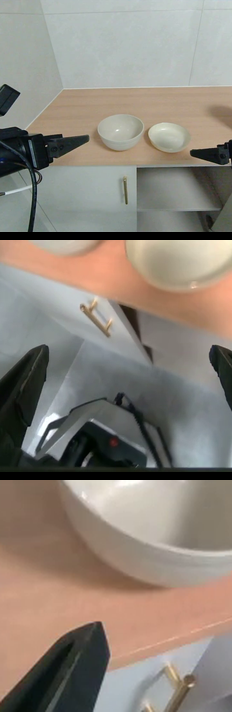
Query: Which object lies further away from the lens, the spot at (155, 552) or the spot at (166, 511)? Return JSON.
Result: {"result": "spot at (166, 511)"}
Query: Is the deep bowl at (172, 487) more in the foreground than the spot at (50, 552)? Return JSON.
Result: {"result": false}
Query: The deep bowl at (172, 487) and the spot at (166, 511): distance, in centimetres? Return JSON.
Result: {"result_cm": 2.3}
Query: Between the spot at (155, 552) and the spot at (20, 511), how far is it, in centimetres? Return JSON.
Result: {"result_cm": 9.4}
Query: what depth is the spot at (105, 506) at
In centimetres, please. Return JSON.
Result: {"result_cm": 32.6}
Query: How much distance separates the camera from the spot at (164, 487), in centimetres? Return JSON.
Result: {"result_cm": 34.7}
